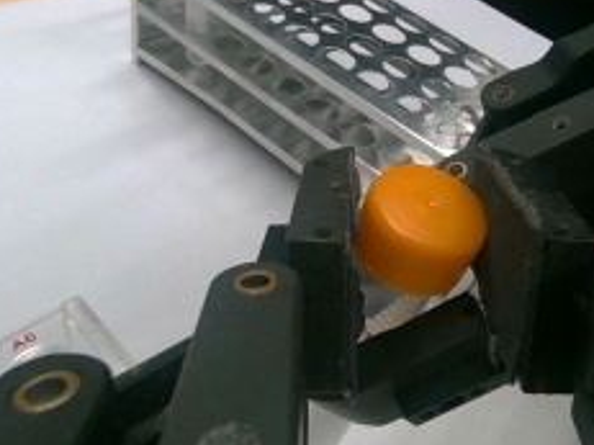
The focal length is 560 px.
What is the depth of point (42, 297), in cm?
22.4
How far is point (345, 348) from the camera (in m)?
0.078
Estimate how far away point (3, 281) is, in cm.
22.4
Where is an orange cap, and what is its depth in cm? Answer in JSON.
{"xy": [423, 227], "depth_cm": 9.5}
